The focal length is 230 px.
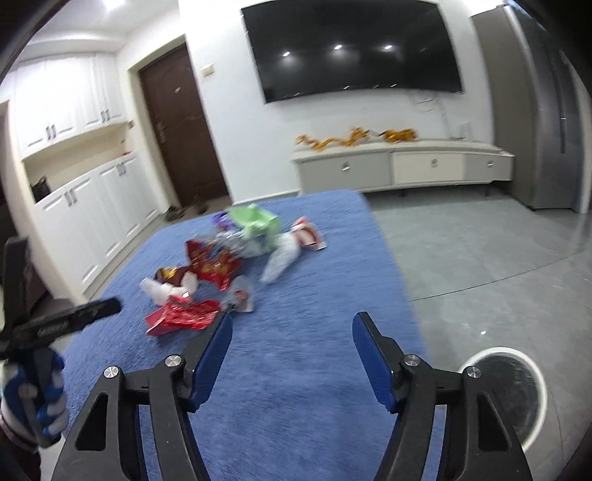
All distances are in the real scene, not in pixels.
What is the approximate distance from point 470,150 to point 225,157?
186.4 centimetres

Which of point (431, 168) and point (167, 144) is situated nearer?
point (431, 168)

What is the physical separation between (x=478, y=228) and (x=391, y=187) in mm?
644

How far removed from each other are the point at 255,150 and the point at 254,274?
1.48 metres

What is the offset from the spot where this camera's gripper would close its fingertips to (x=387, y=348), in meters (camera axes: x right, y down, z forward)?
(0.038, 0.000, -0.048)

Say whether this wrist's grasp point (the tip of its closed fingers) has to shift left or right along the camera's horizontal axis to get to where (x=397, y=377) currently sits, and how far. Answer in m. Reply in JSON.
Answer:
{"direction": "right", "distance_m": 0.037}

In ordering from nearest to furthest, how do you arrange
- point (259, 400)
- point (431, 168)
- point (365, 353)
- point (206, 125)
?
point (365, 353), point (259, 400), point (431, 168), point (206, 125)

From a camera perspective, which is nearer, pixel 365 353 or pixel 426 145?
pixel 365 353

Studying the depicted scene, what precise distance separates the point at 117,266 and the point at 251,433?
2186 millimetres

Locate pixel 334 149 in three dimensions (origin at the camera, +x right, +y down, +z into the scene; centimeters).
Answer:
(27.9, -71.9, 137.1)

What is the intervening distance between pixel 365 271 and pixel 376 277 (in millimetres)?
20

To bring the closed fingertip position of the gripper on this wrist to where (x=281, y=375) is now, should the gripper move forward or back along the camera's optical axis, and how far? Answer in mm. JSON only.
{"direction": "forward", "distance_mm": 72}

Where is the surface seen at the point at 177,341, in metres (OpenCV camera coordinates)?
(-0.154, 0.112, 0.262)

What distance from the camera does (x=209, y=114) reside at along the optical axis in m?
1.40

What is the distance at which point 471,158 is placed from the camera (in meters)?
1.12

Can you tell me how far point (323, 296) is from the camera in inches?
10.90

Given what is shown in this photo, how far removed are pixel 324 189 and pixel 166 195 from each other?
74.70 inches

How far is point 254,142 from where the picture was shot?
1522mm

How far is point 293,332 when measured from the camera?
9.53 inches

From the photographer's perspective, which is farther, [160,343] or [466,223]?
[466,223]

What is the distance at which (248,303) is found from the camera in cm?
29.2

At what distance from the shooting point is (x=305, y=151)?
1.47m

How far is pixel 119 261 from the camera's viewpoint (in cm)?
168.5

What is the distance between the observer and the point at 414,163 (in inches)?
48.64

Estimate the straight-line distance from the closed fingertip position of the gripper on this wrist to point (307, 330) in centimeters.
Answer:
12.0

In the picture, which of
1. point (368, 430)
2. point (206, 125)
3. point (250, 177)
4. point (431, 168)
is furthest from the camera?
point (206, 125)

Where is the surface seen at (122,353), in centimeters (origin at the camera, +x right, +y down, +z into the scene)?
(-26.0, 14.6, 25.2)
